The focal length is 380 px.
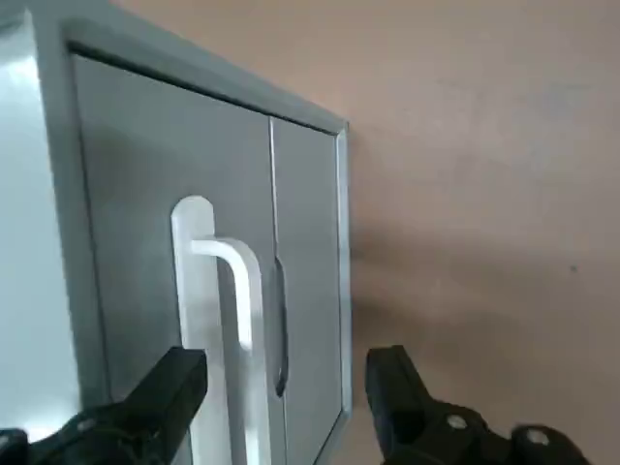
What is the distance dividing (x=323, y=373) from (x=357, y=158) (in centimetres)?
22.5

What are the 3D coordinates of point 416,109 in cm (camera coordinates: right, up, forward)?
(10.3, 12.7, 37.5)

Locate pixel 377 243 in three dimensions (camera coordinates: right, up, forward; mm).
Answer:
(70, -8, 409)

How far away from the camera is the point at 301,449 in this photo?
0.323 m

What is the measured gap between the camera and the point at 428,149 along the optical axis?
0.376 meters

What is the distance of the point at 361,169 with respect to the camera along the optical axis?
1.322ft

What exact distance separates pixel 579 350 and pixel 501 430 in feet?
0.384

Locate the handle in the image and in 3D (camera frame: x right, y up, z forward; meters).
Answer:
(250, 315), at (-0.029, -0.036, 0.172)

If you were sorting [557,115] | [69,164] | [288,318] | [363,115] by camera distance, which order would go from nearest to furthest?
[69,164], [288,318], [557,115], [363,115]

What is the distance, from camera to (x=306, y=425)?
1.098 feet

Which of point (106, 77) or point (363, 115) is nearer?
point (106, 77)

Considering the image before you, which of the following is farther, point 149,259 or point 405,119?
point 405,119

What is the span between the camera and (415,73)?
37.0cm

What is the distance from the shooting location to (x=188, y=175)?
0.179 meters

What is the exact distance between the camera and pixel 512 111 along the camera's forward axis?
13.60 inches

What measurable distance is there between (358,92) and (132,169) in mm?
299

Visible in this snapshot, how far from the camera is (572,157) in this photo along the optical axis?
13.16 inches

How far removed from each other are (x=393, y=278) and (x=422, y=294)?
0.034m
